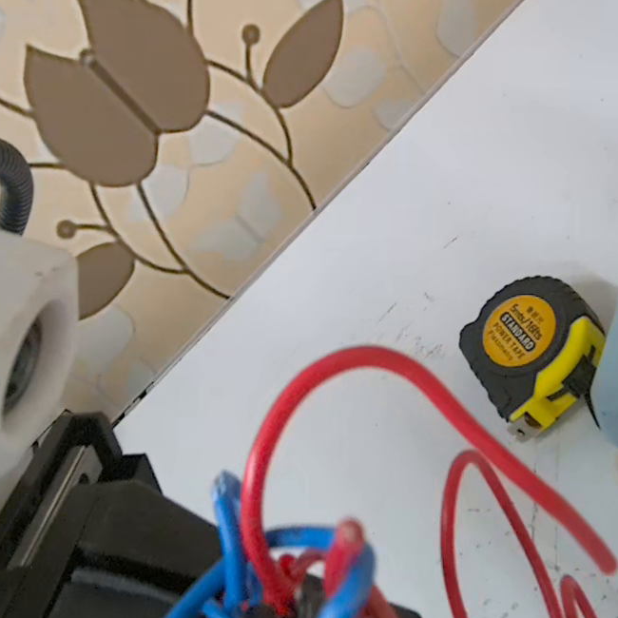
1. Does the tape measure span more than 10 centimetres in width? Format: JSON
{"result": false}
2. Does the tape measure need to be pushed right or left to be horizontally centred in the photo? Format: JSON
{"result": "left"}
